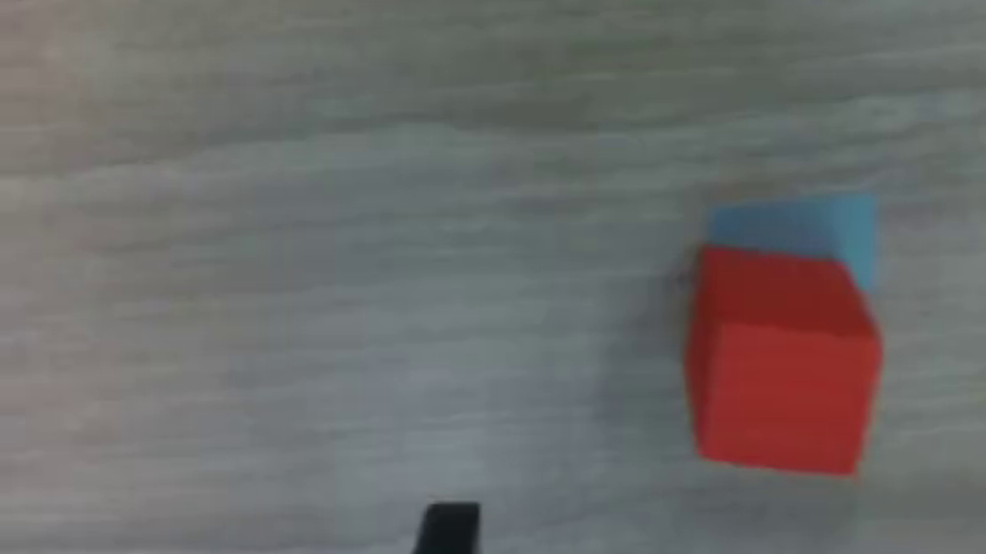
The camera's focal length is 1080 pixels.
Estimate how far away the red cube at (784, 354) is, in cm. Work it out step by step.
Actual span ≈ 3.4 cm
Edges: (769, 465), (798, 257)
Apparent span = √((798 - 769)² + (465 - 257)²) = 210 px
Depth = focal length · actual span / apparent span = 1080 · 3.4 / 210 = 17.5 cm
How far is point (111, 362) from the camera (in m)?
0.196
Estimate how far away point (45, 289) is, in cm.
19.1
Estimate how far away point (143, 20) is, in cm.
17.2
